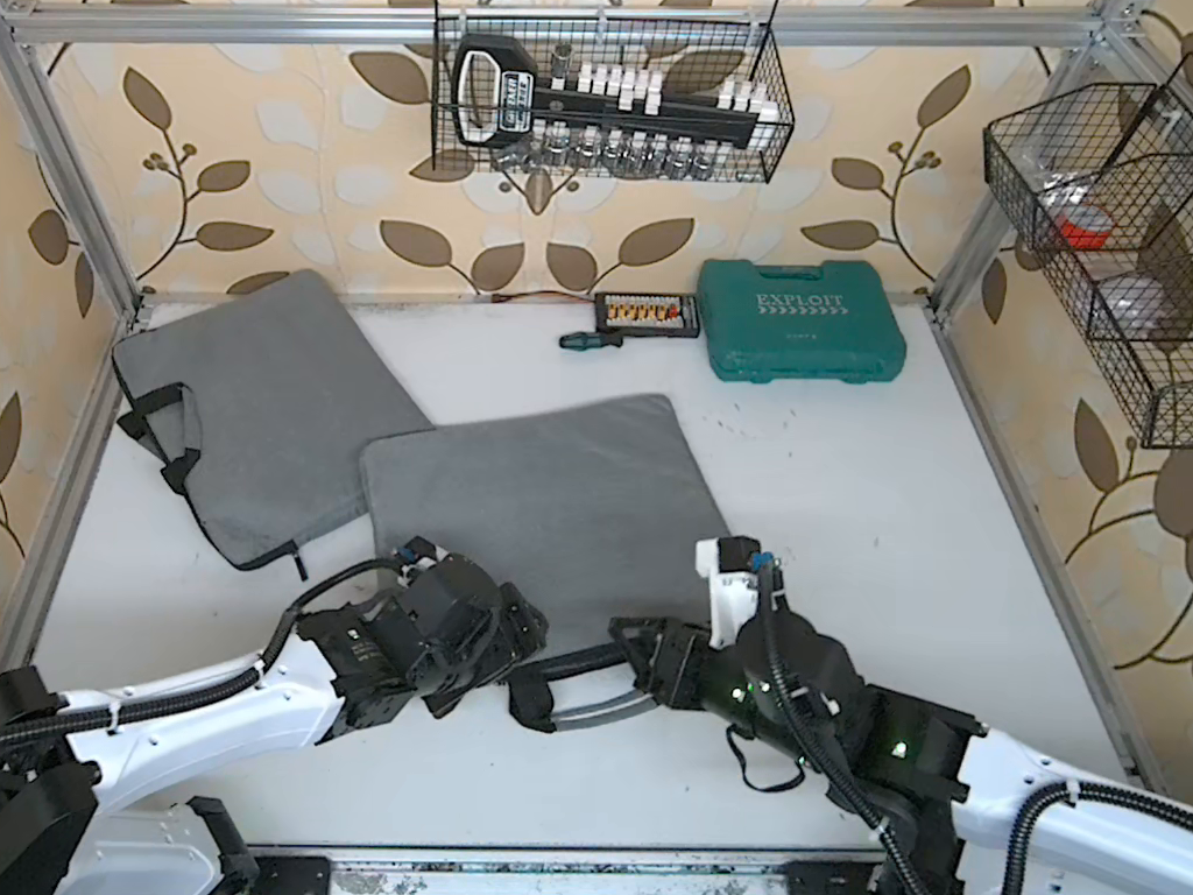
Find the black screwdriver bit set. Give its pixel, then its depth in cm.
(666, 316), 119.0 cm
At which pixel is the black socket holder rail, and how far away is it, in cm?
(500, 92), 85.8 cm
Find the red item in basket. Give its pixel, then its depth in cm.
(1086, 226), 82.5 cm
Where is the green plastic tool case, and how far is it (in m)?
(763, 321), 1.142 m
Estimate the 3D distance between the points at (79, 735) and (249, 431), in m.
0.603
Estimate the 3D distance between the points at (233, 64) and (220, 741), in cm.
76.9
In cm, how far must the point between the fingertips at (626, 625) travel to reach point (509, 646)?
11.6
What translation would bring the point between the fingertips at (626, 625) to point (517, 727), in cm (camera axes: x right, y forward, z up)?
-9.6, 6.8, -12.1
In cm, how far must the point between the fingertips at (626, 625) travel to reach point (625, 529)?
18.1
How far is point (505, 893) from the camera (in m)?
0.768
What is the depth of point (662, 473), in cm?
101.5
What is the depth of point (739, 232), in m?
1.185
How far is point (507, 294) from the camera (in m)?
1.266
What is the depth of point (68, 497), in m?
1.088
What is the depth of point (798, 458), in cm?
106.7
